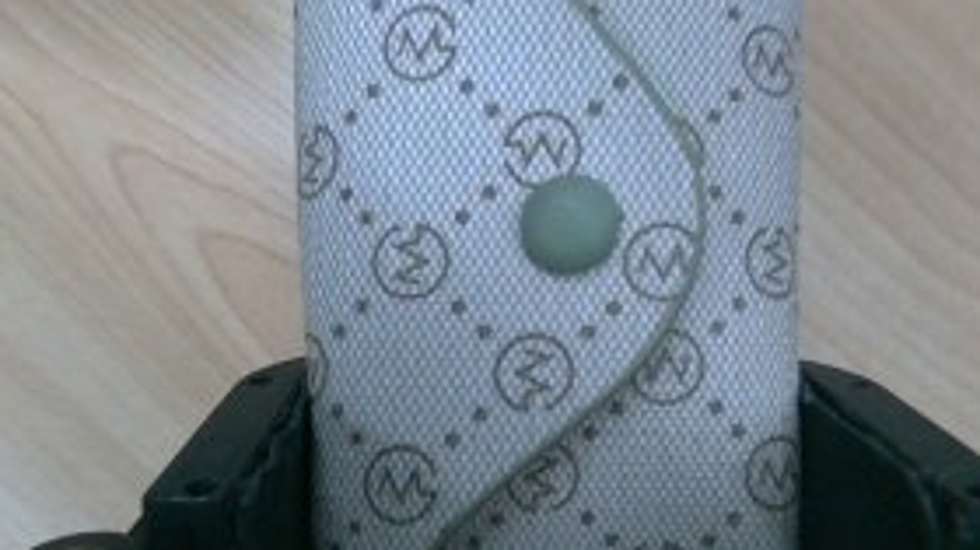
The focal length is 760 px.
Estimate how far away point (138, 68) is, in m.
0.17
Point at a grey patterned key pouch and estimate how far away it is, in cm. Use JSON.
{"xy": [551, 89], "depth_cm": 7.9}
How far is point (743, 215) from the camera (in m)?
0.08
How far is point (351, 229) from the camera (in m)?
0.08
